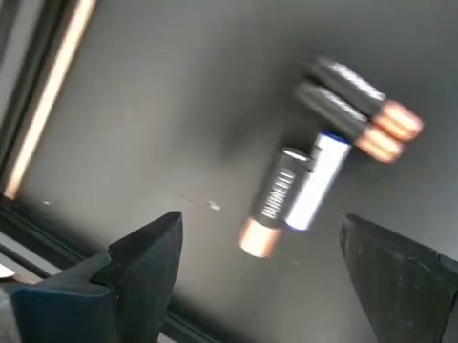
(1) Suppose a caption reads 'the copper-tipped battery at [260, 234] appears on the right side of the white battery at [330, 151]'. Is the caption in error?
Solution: yes
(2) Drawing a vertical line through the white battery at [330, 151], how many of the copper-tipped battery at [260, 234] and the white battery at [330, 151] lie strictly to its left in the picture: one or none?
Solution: one
